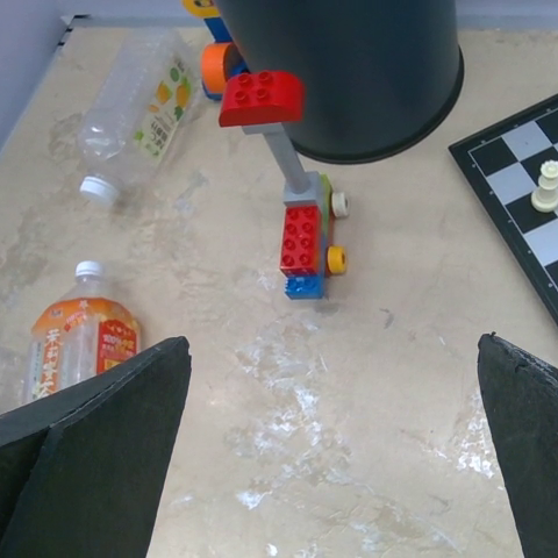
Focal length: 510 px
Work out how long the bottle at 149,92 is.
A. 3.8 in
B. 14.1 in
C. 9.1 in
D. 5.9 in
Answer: C
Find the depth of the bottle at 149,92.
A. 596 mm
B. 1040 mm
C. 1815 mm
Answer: A
